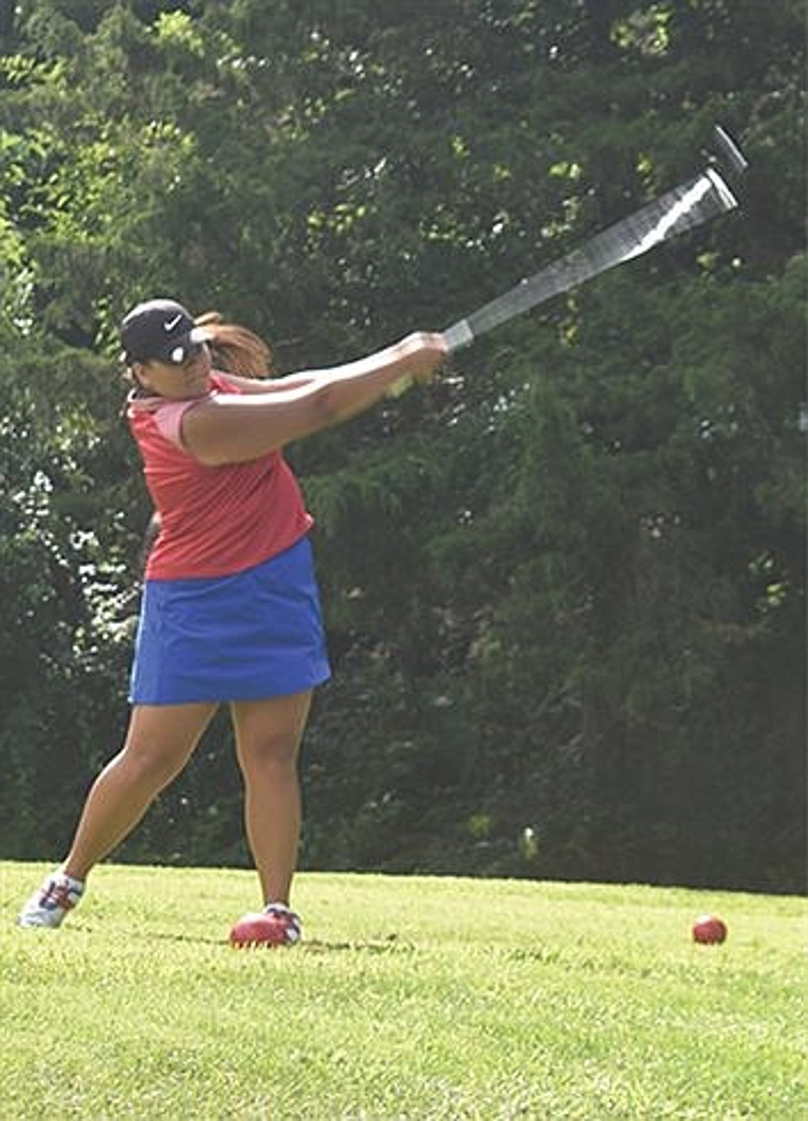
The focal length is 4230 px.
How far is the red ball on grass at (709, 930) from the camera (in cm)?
1190.9
